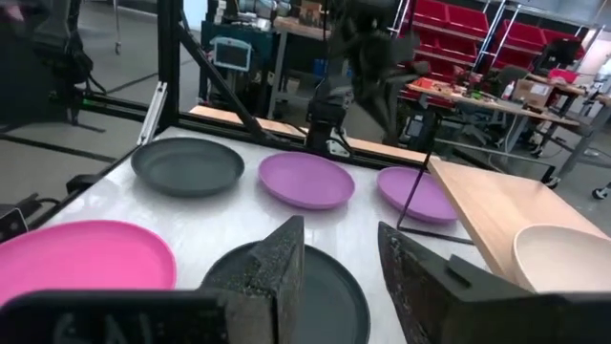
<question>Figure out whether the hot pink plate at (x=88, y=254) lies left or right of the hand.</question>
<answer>left</answer>
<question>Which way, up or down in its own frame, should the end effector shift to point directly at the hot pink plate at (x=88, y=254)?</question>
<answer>down</answer>
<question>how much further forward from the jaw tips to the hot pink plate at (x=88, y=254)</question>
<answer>21.0 centimetres</answer>
